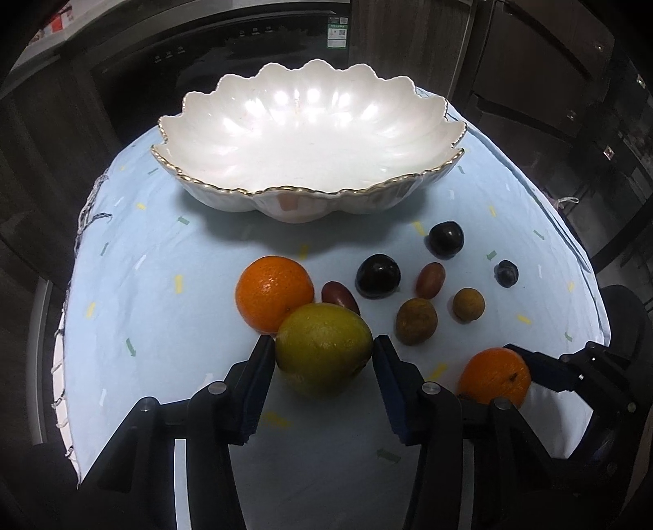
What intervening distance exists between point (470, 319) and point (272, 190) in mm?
144

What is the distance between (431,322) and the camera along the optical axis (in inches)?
5.26

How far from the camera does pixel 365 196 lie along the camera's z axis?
0.423 ft

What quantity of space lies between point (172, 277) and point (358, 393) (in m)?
0.151

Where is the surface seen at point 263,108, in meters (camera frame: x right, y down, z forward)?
(-0.074, -0.210, 0.253)

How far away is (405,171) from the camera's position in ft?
0.662

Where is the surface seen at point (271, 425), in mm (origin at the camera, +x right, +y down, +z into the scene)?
(-29, 83, 121)

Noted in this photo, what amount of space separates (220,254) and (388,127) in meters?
0.229

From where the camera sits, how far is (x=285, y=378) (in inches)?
4.35

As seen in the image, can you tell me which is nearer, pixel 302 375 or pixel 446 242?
pixel 302 375

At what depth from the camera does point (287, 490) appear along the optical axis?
0.331 ft

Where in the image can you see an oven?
(245,49)

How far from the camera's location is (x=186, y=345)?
0.140 m

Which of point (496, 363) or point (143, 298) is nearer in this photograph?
point (496, 363)

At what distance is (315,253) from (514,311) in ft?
0.536

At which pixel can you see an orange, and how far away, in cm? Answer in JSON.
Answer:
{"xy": [274, 292], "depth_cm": 12.4}

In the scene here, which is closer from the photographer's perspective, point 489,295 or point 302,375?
point 302,375

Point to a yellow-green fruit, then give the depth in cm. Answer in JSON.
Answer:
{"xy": [323, 347], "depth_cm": 10.0}

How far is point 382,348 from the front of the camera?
10.4cm

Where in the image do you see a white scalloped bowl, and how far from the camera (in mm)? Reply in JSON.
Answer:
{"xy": [310, 135], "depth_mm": 242}

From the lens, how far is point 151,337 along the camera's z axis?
0.140 m
